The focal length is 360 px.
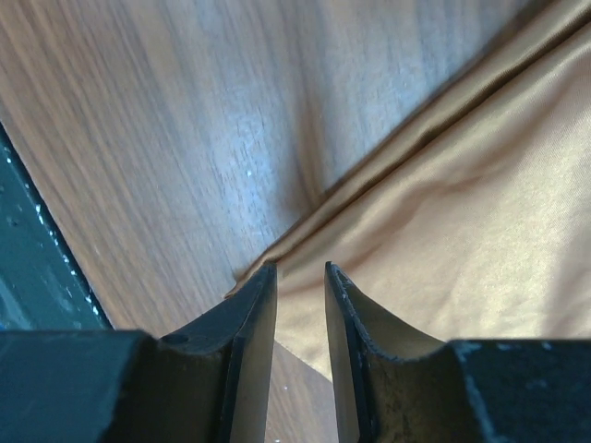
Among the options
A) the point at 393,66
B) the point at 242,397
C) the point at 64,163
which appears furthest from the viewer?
the point at 64,163

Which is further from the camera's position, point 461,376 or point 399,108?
point 399,108

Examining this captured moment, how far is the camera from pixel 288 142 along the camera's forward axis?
166mm

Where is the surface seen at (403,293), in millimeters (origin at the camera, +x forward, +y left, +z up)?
(191, -53, -35)

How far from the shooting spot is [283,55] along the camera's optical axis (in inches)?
5.99

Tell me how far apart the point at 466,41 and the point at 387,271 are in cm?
10.9

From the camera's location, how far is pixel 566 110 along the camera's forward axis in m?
0.154

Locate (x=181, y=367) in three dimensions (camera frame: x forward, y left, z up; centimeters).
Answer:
(4.4, 1.5, -1.7)

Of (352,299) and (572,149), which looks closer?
(352,299)

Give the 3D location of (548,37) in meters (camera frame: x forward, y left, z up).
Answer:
(0.144, -0.099, 0.076)

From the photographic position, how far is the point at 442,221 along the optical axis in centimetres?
17.6

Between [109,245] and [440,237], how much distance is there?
0.561ft

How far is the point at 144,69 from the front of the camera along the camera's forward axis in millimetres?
157

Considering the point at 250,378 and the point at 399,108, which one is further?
the point at 399,108

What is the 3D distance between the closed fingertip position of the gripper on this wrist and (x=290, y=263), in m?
0.041

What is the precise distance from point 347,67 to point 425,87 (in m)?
0.034

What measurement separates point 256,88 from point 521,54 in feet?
0.363

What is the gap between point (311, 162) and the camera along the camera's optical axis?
0.169 m

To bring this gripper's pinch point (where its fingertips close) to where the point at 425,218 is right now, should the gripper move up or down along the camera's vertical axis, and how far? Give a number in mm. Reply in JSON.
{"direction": "up", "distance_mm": 22}

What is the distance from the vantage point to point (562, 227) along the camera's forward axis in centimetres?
17.3

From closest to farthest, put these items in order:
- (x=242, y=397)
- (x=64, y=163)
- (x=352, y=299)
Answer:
1. (x=242, y=397)
2. (x=352, y=299)
3. (x=64, y=163)

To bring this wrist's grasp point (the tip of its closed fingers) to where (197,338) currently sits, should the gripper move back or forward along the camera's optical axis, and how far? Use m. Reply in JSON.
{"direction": "back", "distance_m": 0.076}

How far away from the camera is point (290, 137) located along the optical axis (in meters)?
0.165

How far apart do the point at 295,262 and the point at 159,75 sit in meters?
0.108

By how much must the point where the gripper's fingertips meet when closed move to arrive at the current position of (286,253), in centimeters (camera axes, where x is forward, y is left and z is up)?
(3.8, 0.7, 0.4)

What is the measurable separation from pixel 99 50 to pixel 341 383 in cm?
16.4

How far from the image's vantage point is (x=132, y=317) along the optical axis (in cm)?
20.9
